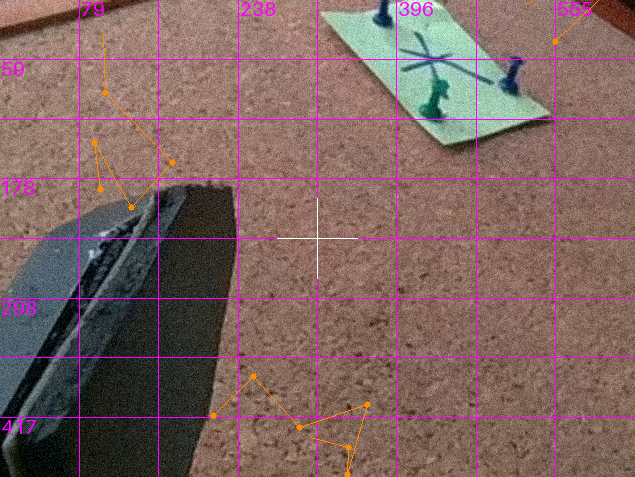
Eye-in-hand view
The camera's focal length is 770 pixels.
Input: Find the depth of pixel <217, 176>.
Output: 8.4 in.
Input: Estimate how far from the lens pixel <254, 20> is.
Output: 10.6 in.
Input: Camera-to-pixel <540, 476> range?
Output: 6.8 in.
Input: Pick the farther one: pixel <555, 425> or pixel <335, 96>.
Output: Pixel <335, 96>.
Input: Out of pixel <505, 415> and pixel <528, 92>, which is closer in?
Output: Pixel <505, 415>.
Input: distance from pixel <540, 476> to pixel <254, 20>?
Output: 6.9 in.
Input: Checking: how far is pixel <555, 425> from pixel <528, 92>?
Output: 5.4 in.
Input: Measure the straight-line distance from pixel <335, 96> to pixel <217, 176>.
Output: 2.2 in.
